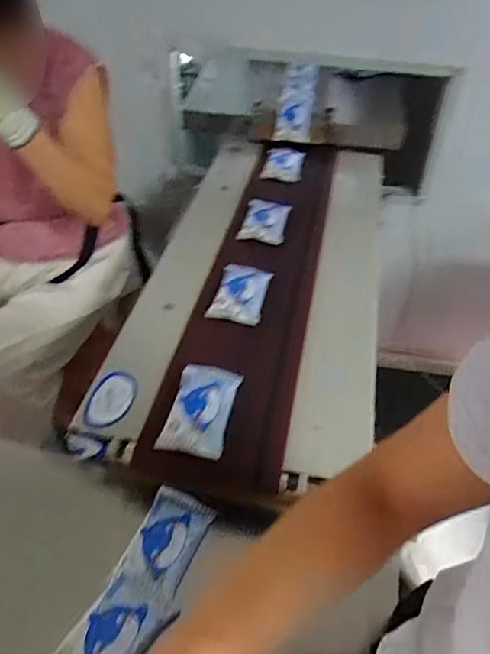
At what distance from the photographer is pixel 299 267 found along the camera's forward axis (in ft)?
4.145

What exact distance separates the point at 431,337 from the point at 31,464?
1.374 meters

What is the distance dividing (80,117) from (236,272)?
1.403 ft

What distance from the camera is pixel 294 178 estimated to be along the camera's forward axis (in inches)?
49.87

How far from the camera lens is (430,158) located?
1.444 meters

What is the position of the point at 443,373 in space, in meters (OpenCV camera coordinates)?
(0.751, 0.178, 1.943)

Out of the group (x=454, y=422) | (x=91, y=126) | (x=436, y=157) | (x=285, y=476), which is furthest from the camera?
(x=436, y=157)

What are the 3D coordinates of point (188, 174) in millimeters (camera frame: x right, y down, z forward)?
(-182, -488, 1643)

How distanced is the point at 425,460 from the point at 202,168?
55.29 inches

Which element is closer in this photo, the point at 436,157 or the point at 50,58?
the point at 50,58

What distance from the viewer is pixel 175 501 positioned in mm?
711

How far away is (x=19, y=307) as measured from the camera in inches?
41.41

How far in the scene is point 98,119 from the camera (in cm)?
99.2

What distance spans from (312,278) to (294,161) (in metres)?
0.292

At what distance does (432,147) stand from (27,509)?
4.353ft

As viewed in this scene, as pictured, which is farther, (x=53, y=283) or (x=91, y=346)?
(x=91, y=346)

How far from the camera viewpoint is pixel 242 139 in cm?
140.3

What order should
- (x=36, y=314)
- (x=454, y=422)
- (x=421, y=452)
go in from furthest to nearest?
(x=36, y=314) → (x=421, y=452) → (x=454, y=422)

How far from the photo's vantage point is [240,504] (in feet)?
2.548

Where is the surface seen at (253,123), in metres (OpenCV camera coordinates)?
(0.024, -0.550, 1.386)

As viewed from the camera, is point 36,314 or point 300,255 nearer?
point 36,314

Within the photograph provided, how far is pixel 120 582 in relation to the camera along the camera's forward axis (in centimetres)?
63.2

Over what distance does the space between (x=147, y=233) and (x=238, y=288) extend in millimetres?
440
